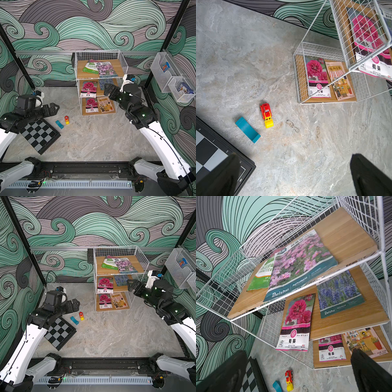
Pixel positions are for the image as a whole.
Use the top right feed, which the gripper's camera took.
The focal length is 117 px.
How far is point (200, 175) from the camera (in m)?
0.255
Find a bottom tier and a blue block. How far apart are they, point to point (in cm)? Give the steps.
Bottom tier: at (318, 77), depth ≈ 50.7 cm
Blue block: at (247, 130), depth ≈ 34.2 cm
Difference in the image plane ≈ 28.9 cm
Depth difference = 50.7 - 34.2 = 16.5 cm
Straight-line distance = √(difference in the image plane² + depth difference²) = √(28.9² + 16.5²) = 33.3 cm
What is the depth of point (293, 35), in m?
0.532
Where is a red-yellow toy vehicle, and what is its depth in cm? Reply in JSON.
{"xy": [266, 115], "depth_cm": 36.6}
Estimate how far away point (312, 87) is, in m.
0.480
